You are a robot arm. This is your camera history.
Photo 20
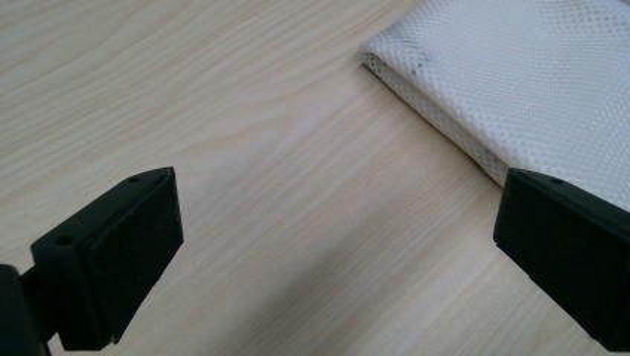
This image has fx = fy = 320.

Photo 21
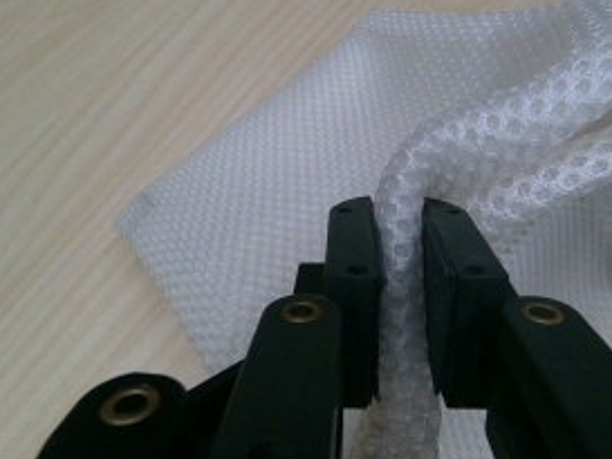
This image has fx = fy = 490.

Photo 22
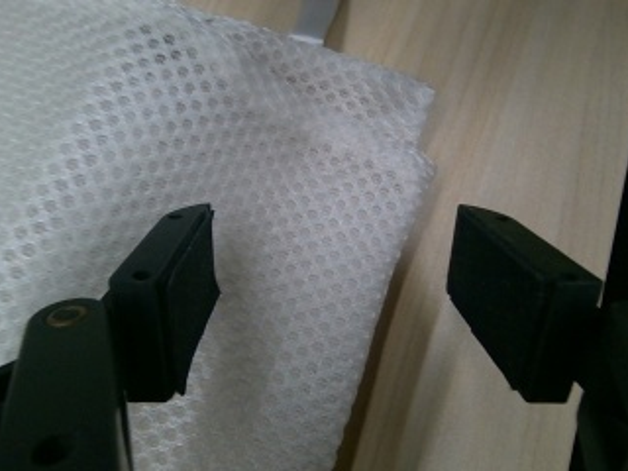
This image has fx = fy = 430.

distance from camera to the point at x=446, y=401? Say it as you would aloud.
one hundred fifteen millimetres
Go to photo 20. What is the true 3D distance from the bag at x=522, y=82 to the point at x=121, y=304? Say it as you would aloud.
two hundred twenty-nine millimetres
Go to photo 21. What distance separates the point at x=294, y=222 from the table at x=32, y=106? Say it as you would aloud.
one hundred fifty millimetres
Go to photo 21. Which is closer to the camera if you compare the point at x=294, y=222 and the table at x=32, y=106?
the point at x=294, y=222
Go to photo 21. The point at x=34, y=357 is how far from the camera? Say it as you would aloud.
two hundred three millimetres
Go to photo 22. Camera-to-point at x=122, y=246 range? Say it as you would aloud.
one hundred millimetres
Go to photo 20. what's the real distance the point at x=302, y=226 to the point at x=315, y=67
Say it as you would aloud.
one hundred five millimetres
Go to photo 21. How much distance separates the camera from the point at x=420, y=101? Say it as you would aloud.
two hundred twenty-five millimetres
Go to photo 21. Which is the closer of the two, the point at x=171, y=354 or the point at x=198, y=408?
the point at x=198, y=408
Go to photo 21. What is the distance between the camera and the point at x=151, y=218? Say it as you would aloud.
two hundred seventeen millimetres
